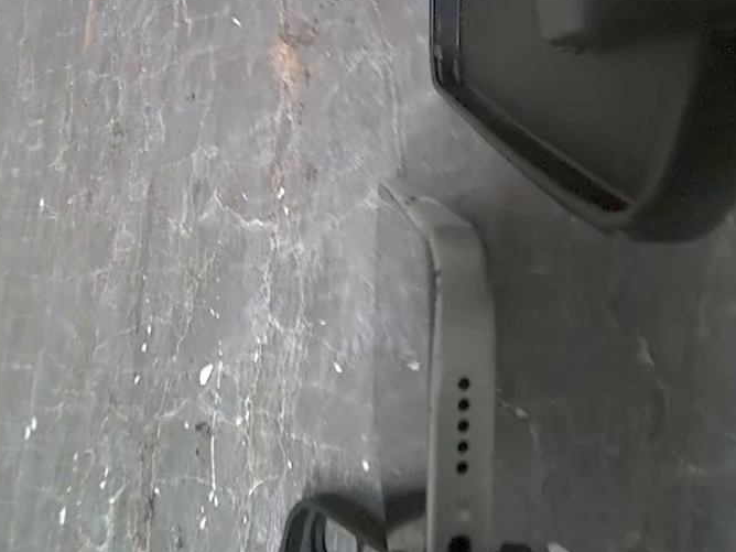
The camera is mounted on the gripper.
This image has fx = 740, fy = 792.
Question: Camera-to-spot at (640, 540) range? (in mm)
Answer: 180

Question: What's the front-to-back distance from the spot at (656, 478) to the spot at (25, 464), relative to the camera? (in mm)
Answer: 231

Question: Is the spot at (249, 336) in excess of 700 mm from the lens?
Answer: No.

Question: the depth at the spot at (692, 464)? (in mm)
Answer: 171

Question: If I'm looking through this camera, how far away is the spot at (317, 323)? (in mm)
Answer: 265

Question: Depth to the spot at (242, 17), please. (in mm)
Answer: 308

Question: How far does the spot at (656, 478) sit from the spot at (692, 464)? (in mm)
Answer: 10

